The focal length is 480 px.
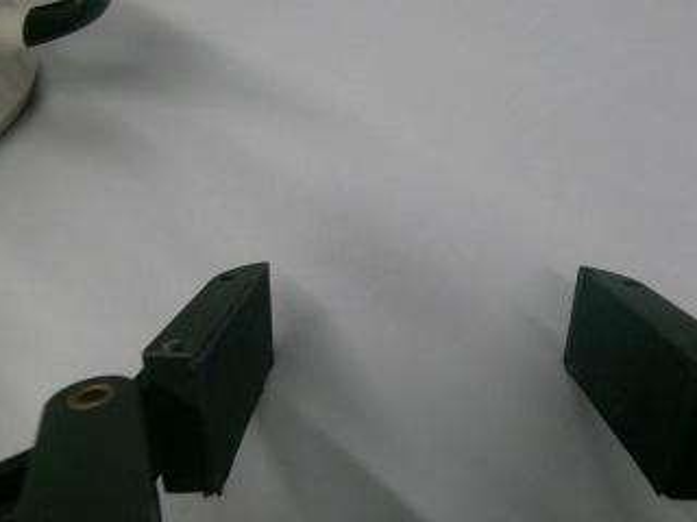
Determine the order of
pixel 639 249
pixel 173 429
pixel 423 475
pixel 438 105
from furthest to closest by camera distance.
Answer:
pixel 438 105, pixel 639 249, pixel 423 475, pixel 173 429

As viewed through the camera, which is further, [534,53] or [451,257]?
[534,53]

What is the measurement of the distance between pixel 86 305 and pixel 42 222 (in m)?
0.030

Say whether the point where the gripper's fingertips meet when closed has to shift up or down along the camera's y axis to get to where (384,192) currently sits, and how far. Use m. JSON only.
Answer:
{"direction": "up", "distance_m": 0.025}

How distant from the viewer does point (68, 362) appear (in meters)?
0.106

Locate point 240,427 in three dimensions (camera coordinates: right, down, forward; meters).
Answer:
(-0.017, 0.026, 0.075)

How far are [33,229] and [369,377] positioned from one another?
0.094 metres

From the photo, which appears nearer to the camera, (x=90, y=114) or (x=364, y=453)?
(x=364, y=453)

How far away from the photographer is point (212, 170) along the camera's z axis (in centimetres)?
13.3

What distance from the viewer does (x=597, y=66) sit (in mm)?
153

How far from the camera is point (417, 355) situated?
0.104 meters

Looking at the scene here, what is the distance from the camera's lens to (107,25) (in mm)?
168

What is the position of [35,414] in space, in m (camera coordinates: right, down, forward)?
(-0.064, 0.032, 0.101)

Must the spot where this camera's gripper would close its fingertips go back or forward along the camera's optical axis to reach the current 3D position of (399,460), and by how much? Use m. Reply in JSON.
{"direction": "back", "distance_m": 0.018}

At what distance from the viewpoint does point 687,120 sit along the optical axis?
0.457 feet

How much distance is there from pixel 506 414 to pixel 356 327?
0.037 m

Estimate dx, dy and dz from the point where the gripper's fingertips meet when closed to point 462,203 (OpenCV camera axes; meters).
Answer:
(0.016, -0.022, 0.014)

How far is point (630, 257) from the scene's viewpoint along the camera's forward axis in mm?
115

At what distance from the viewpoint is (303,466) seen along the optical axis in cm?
9.3

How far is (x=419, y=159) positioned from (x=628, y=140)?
0.209 feet

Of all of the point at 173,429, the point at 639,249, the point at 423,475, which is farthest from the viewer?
the point at 639,249

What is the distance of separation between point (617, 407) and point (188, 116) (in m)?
0.134

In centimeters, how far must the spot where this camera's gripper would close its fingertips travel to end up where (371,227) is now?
2.1

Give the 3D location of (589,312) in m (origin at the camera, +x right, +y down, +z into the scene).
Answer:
(0.043, 0.009, 0.083)

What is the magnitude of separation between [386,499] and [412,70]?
0.126 meters

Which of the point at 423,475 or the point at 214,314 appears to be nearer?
the point at 214,314

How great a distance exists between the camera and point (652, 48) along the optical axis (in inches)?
6.19
